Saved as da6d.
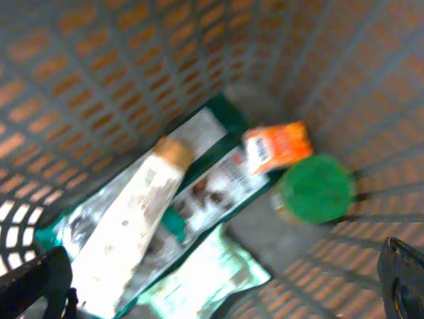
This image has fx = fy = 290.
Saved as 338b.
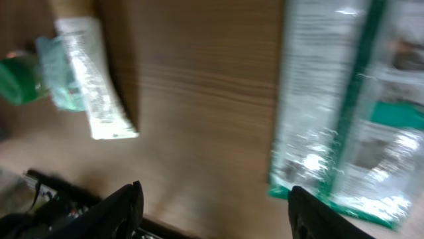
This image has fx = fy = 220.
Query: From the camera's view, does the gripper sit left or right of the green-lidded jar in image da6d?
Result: left
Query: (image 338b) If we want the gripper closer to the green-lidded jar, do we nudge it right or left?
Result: left
